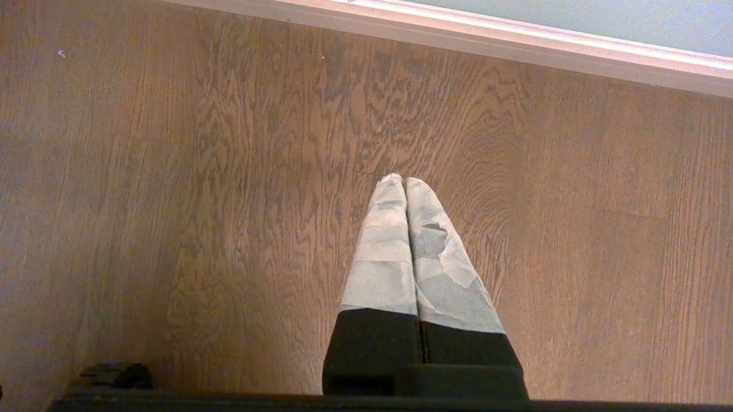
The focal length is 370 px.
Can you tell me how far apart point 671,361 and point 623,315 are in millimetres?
113

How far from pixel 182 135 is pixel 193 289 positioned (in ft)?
0.82

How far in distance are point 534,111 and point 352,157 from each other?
310 millimetres

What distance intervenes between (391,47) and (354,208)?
0.884 ft

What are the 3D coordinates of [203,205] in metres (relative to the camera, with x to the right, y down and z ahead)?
(-0.264, -0.002, 0.591)

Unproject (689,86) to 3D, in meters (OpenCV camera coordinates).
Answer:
(0.529, -0.197, 0.599)

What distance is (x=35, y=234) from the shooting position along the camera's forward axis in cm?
58.0

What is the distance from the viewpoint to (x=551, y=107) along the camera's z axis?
609 millimetres

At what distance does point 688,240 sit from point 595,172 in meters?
0.20

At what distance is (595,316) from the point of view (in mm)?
609

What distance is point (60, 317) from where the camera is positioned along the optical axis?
1.907 ft

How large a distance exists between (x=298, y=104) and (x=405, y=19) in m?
0.21

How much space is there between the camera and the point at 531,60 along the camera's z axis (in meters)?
0.60

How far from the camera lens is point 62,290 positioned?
58.2 cm

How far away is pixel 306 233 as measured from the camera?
1.957 feet

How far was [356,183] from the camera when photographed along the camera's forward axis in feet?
1.97

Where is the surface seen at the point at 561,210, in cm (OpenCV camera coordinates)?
(32.2, 0.6, 60.9)

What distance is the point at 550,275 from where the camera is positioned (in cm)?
60.7
